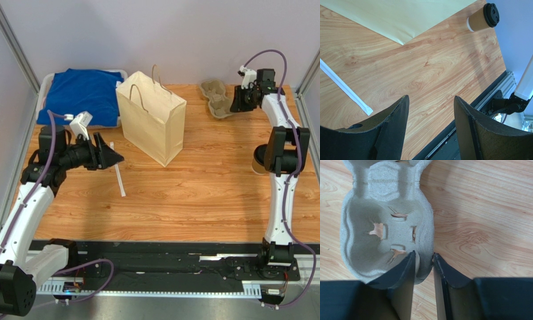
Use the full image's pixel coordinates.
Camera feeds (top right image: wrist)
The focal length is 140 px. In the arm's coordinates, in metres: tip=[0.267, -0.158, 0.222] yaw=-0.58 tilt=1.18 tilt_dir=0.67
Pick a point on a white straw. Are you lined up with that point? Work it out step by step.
White straw: at (328, 71)
Spot straight below the gripper: (371, 104)
Error right in the image ≈ -0.085 m
Error up in the image ≈ 0.057 m
Image right, in the arm's axes = (cos(yaw), sin(yaw)) = (cos(-0.58), sin(-0.58)) = (0.836, -0.548)
Image up, in the arm's axes = (-sin(yaw), cos(yaw)) = (0.548, 0.836)
Move = error right · image right + error up · image up = -0.085 · (0.836, -0.548) + 0.057 · (0.548, 0.836) = (-0.040, 0.094) m
Target = tip + move = (0.267, -0.158) + (-0.040, 0.094) = (0.227, -0.064) m
Distance to move = √((-0.040)² + 0.094²) = 0.102 m
Lined up (within 0.02 m)? 0.102 ≥ 0.02, so no
